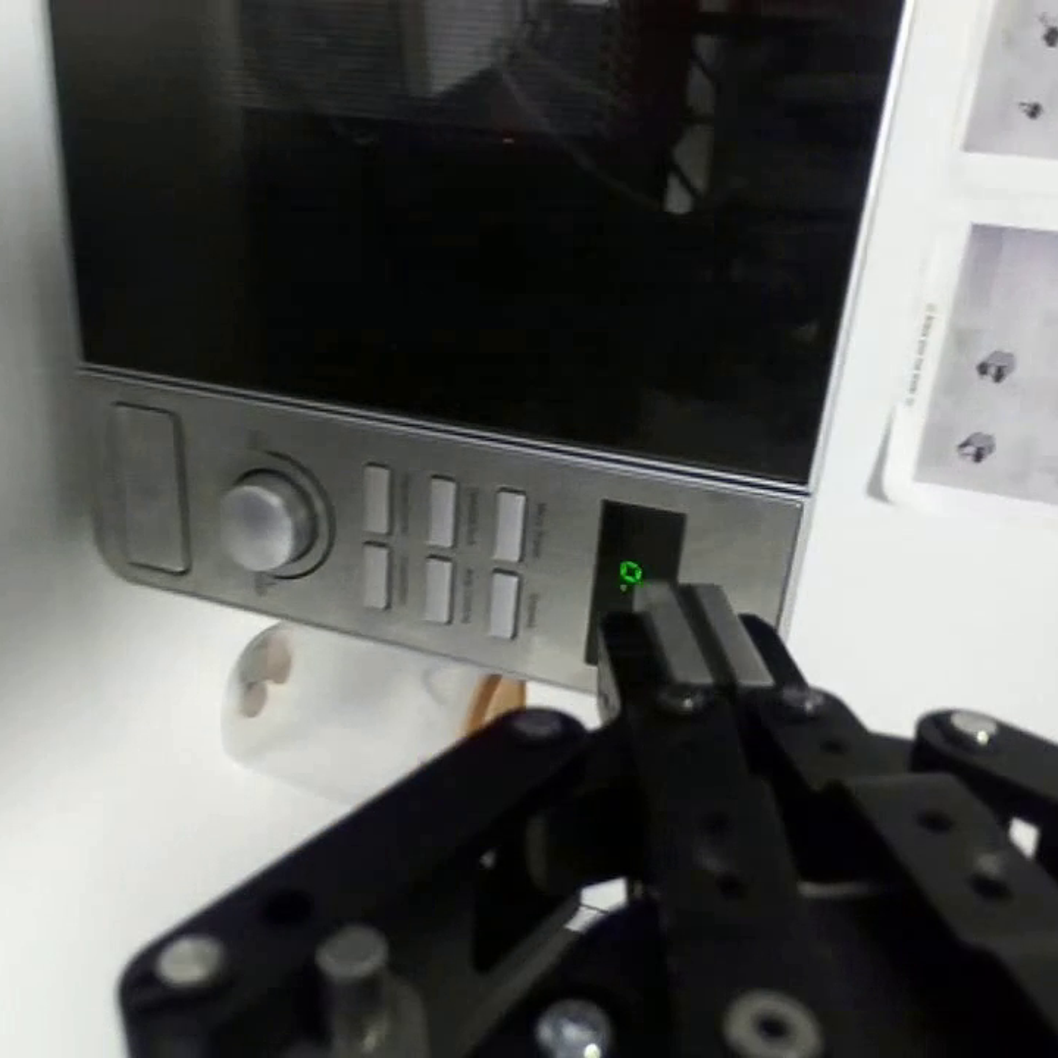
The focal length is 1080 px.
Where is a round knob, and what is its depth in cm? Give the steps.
Location: (271, 519)
Opposite edges: (232, 486), (298, 559)
Size in pixels = sqrt((298 - 232)^2 + (559 - 486)^2) = 98 px
Physical size ≈ 3.0 cm
Depth = focal length * physical size / size in pixels = 1080 * 3.0 / 98 = 33.1 cm
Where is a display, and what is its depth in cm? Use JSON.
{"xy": [642, 531], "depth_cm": 29.5}
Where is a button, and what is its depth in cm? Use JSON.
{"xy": [440, 567], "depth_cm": 32.2}
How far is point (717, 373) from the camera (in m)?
0.275
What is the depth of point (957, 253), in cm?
64.1
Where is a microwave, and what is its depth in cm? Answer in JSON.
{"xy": [466, 222], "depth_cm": 28.5}
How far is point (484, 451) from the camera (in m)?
0.304
